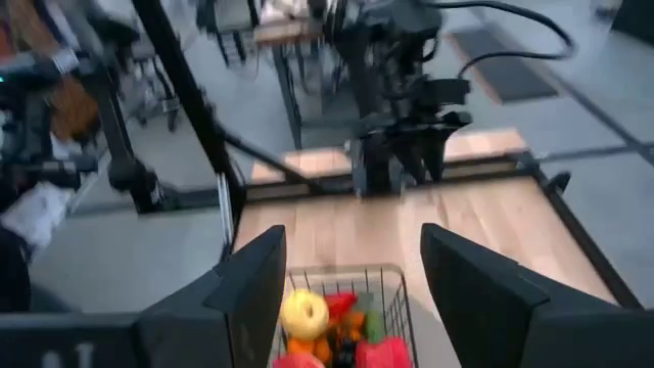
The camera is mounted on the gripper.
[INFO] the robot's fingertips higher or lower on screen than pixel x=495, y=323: higher
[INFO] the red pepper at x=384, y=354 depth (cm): 42.6
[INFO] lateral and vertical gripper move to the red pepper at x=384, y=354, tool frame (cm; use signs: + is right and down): [7.3, 30.4]
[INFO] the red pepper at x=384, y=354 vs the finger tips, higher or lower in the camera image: lower
